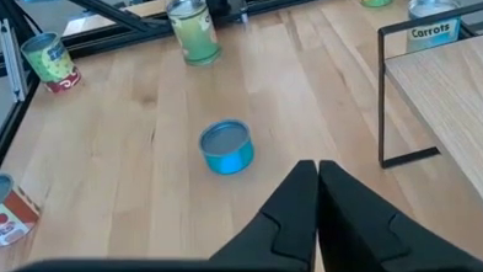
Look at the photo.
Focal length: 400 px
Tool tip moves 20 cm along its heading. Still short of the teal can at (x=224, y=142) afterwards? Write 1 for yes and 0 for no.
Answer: 1
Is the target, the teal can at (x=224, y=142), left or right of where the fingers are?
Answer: Left.
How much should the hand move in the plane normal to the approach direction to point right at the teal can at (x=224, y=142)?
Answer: Left 7.8 cm, then down 15.0 cm.
